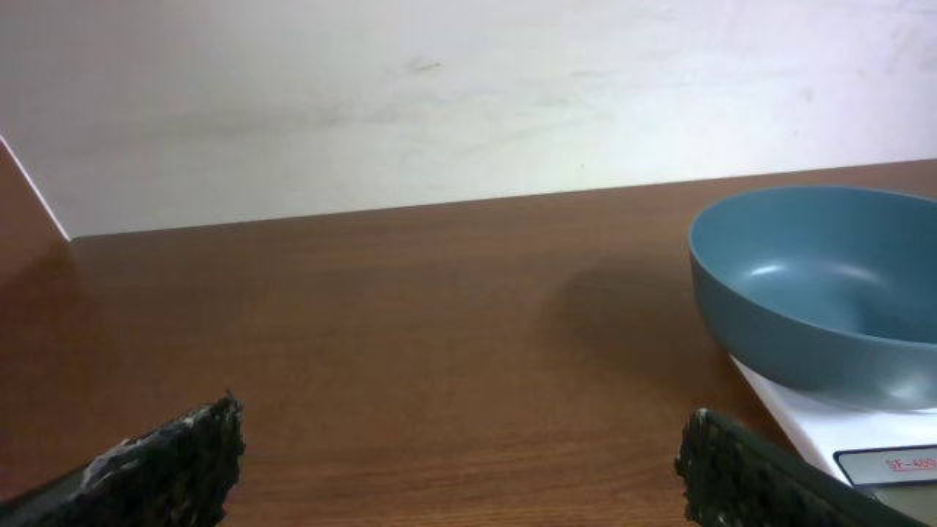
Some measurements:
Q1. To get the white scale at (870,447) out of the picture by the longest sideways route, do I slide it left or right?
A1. left

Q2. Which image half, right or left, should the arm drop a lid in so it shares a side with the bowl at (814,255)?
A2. right

